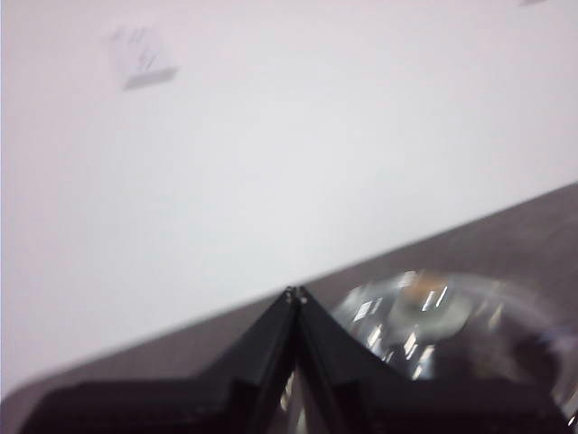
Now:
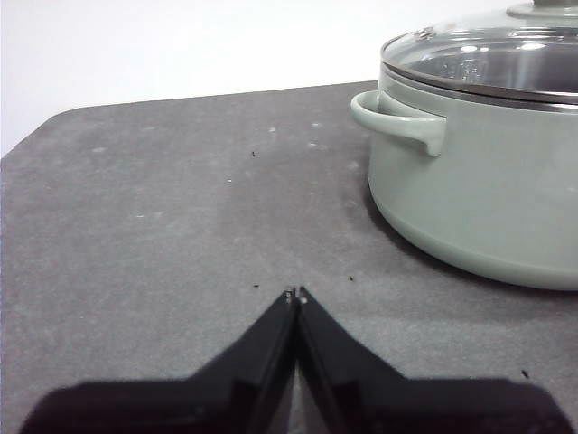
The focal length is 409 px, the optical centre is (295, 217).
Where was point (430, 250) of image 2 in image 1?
out of view
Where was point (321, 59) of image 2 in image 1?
[250, 277]
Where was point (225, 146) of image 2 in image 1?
hidden
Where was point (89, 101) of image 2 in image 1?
[37, 377]
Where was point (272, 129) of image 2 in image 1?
hidden
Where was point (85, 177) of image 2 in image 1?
out of view
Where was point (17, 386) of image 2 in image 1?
out of view
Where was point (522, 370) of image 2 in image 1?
out of view
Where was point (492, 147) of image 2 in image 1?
out of view
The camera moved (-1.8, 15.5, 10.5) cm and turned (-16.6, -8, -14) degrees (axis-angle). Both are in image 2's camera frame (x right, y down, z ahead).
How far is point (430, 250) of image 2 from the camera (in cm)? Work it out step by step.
Same point in image 1: out of view, so can't triangulate
Estimated depth: about 30.2 cm
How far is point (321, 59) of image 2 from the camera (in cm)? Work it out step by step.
Same point in image 1: (250, 277)
Lens distortion: small
Corrected for the turn = (250, 277) rotated by (16.6, 8, 14) degrees = (308, 153)
Shift in y = 153 - 59 = 94 px
Pixels from centre = 153 - 217 = -64 px
Depth = (focal length * move down - pixels from centre * move ahead) / shift = (409 * 15.5 - (-64) * 10.5) / 94 = (6339.5 - (-672)) / 94 = 7011.5 / 94 = 74.6 cm
